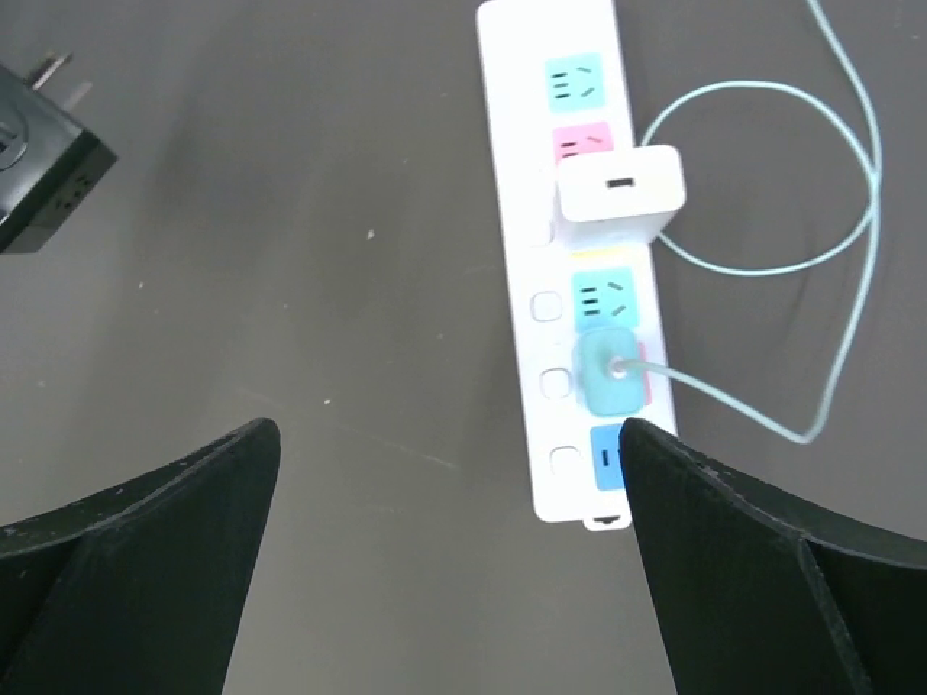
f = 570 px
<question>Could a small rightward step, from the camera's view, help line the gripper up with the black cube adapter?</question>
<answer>no</answer>
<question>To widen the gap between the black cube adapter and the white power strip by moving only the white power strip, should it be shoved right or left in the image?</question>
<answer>right</answer>
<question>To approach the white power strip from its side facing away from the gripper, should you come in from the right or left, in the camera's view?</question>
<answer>right</answer>
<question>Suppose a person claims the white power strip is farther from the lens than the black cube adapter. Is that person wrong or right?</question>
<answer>right</answer>
